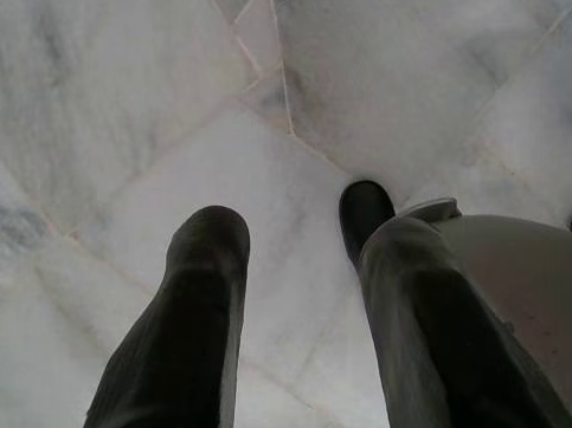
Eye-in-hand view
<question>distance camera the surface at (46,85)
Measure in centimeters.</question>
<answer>65.7 cm</answer>
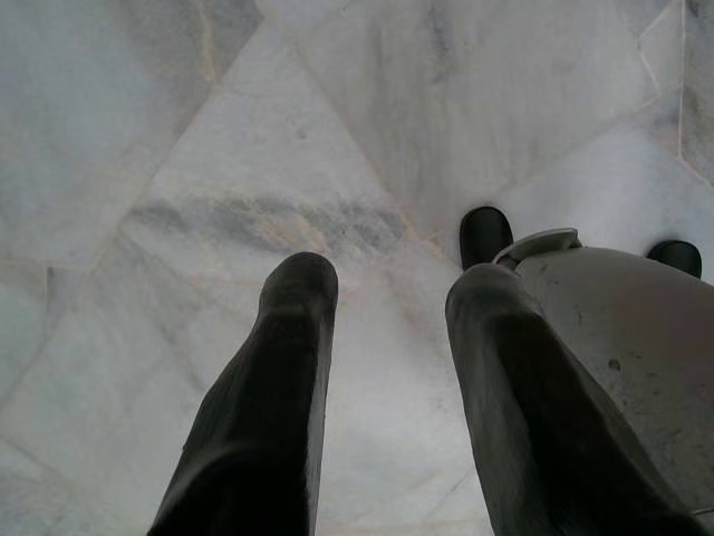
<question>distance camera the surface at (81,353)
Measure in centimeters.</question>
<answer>68.4 cm</answer>
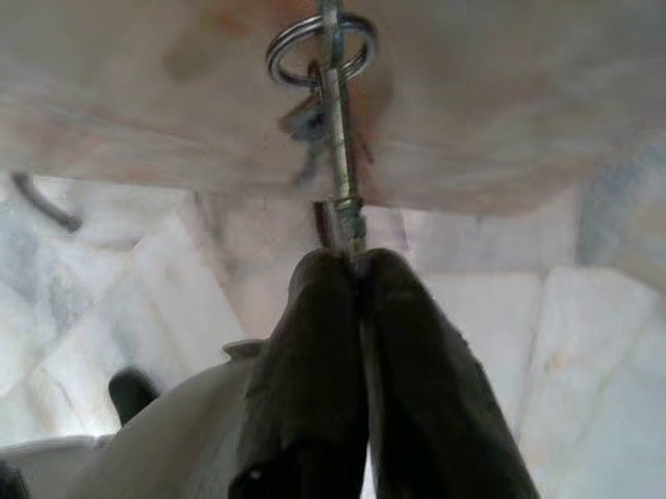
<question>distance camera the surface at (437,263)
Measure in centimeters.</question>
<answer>65.3 cm</answer>
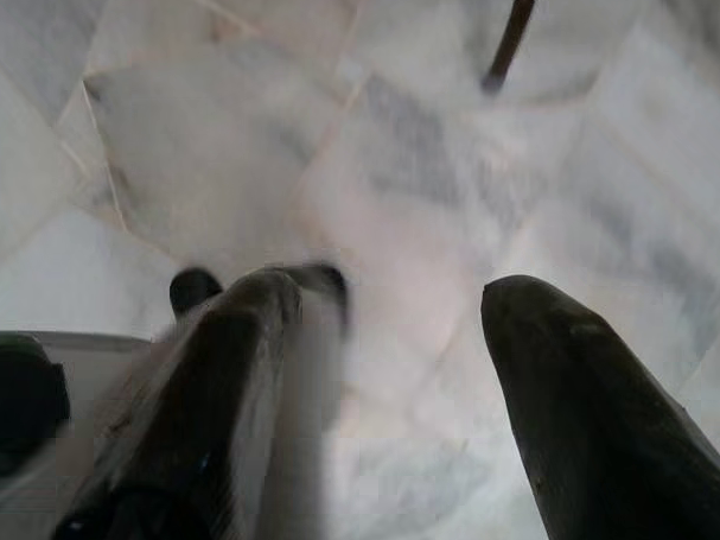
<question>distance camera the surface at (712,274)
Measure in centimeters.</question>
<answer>61.9 cm</answer>
